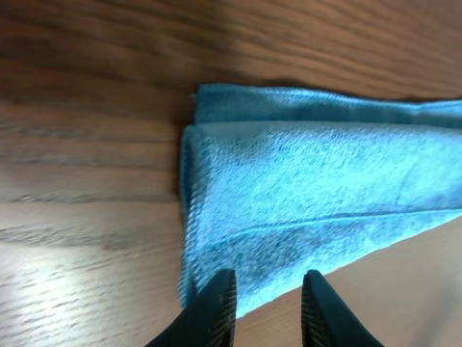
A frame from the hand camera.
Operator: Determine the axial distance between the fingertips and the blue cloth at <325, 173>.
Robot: 8.5 centimetres
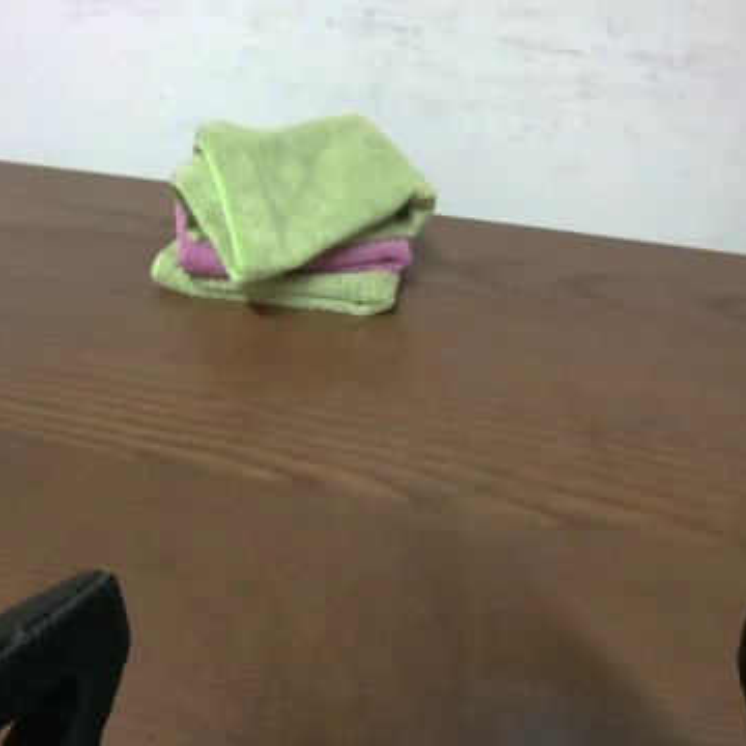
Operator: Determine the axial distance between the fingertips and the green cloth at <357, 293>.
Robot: 36.6 centimetres
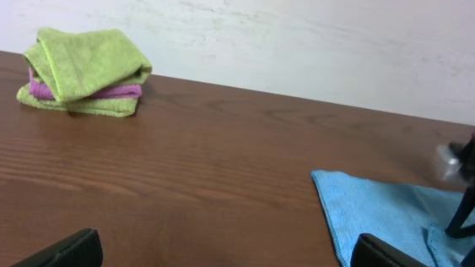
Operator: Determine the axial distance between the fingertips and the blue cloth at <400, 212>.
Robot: 23.3 centimetres
